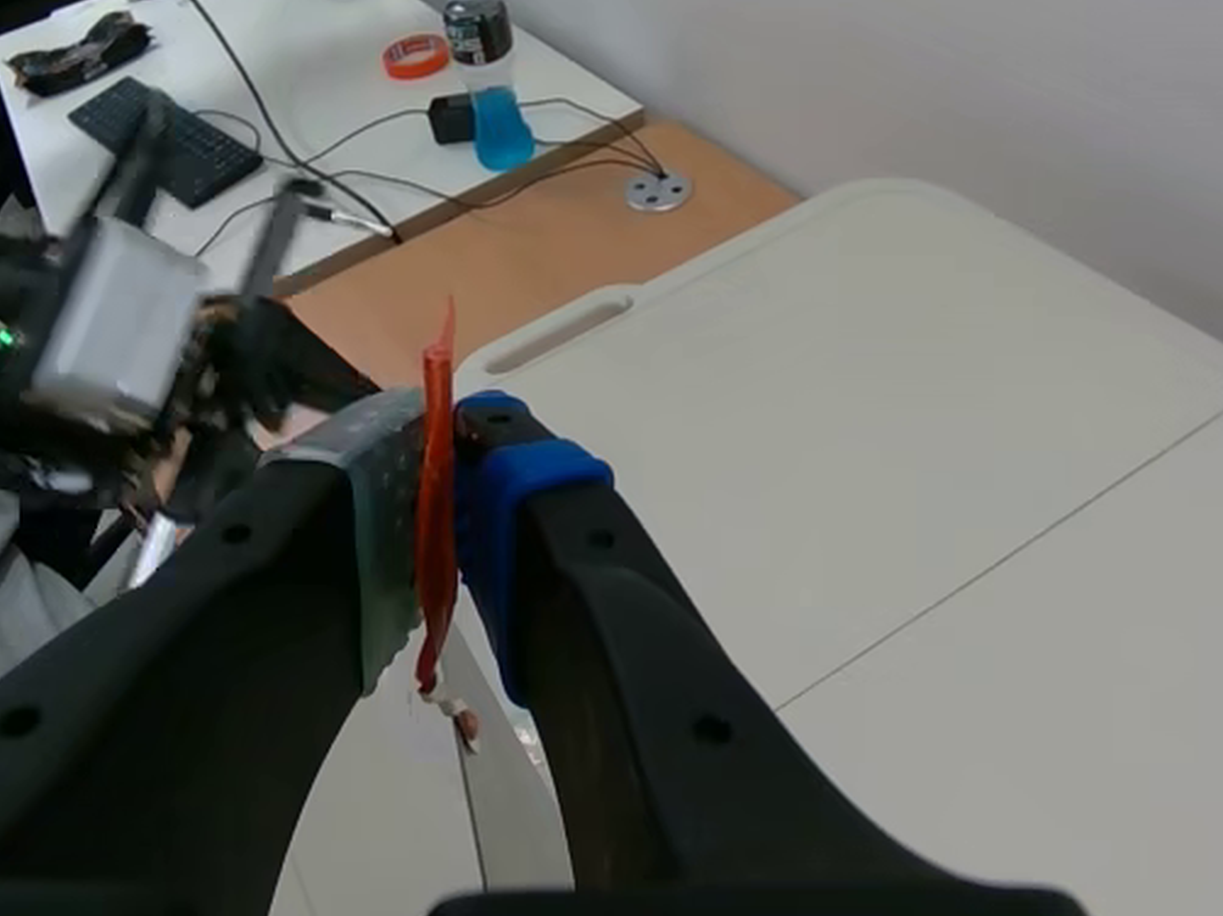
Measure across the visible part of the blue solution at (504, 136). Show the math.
True size ~ 9.1 cm
Endpoints: (502, 88), (506, 168)
Size in the image = sqrt((506 - 502)**2 + (168 - 88)**2) = 80 px
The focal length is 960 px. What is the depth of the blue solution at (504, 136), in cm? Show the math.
Distance from the camera = focal length * true size / size in the image = 960 * 9.1 / 80 = 109.2 cm
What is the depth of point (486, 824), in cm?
39.7
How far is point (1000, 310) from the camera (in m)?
0.541
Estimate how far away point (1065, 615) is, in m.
0.414
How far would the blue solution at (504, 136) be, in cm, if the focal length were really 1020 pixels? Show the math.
Distance from the camera = focal length * true size / size in the image = 1020 * 9.1 / 80 = 116.0 cm
